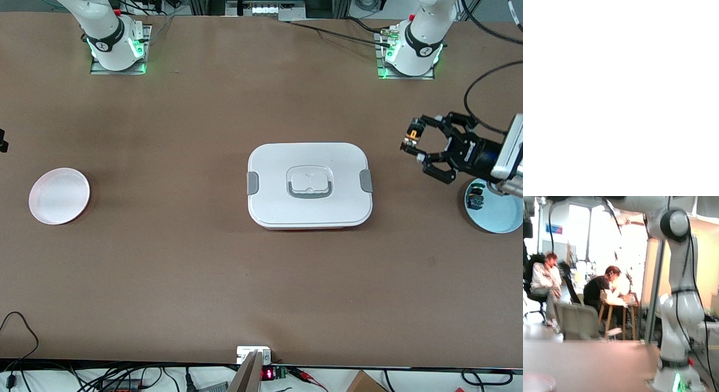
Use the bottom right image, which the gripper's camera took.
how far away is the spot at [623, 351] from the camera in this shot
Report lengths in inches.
~62.6 inches

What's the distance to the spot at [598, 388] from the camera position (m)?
~1.097 metres

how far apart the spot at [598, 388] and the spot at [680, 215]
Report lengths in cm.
~71.1 centimetres

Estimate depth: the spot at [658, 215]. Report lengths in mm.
~994 millimetres

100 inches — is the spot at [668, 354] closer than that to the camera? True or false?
true

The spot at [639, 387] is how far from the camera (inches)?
~44.4 inches

